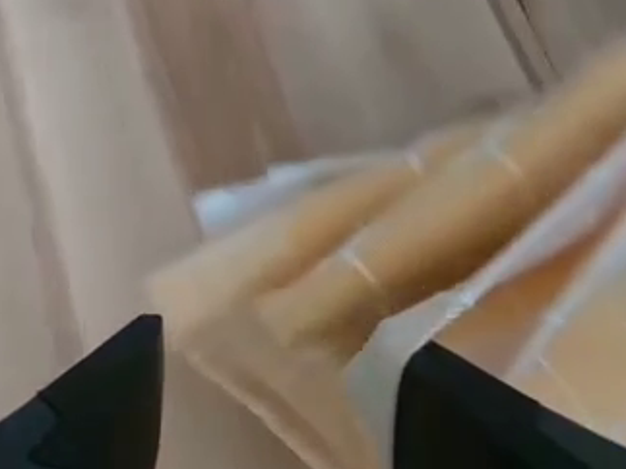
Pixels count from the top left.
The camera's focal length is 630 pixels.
**Question:** How far away does the point at 398,460 sit from the point where this was shot? Give it in millimeters. Tell me briefly.
**Answer:** Somewhere near 93 mm.

**Question:** what is distance between the point at 524,88 and the point at 173,225
Give it in millimeters. Answer in a sentence.
**Answer:** It's about 167 mm.

**Question:** What's the distance from my viewpoint to the point at 169,185? Give it in millimeters. Tell me briefly.
**Answer:** 225 mm or so.

